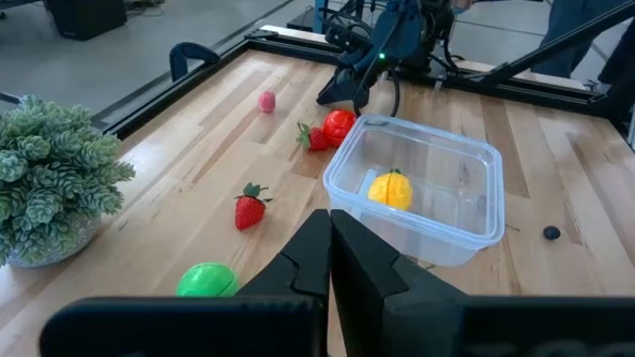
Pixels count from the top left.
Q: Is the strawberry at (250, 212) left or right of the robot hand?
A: Left
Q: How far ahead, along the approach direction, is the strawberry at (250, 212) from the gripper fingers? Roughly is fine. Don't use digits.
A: Two hundred thirty millimetres
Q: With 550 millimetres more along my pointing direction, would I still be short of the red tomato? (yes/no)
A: No
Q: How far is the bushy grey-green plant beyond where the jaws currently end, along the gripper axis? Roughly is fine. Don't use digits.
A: One hundred forty-three millimetres
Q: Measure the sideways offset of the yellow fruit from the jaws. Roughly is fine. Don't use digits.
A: Right by eighty-three millimetres
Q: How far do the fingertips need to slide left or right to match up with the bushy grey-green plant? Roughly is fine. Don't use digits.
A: Left by two hundred eight millimetres
